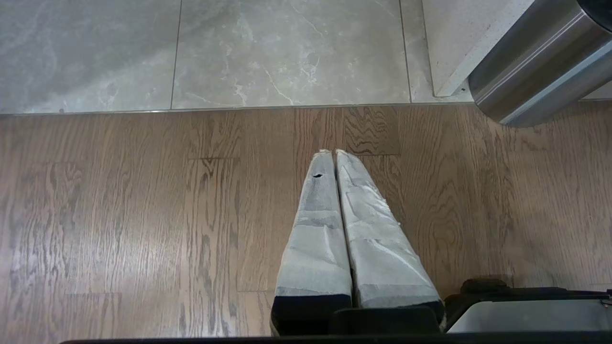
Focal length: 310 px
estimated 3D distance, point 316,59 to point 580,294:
71.4 centimeters
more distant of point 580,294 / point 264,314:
Point 264,314
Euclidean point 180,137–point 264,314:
46.4 centimeters
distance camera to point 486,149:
75.5 centimeters
